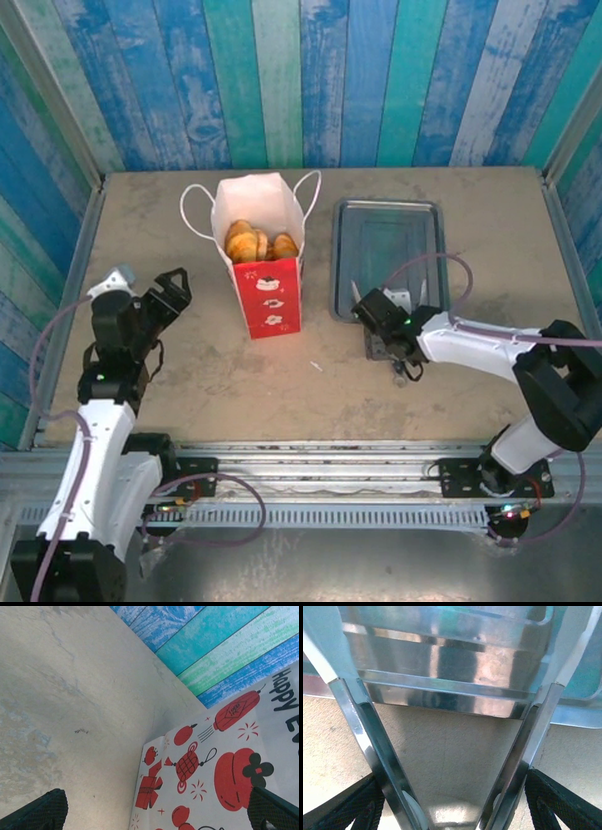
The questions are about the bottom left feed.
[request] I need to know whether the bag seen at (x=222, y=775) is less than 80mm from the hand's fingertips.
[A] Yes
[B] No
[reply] [B] No
